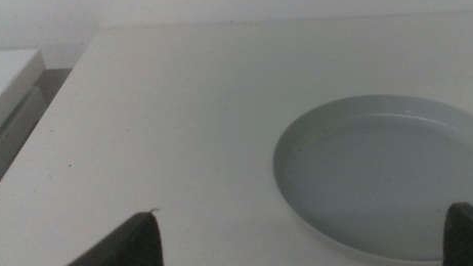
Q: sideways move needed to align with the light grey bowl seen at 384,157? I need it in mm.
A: Roughly 74 millimetres to the right.
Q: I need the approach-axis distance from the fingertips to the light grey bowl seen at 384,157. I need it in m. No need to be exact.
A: Approx. 0.24 metres.
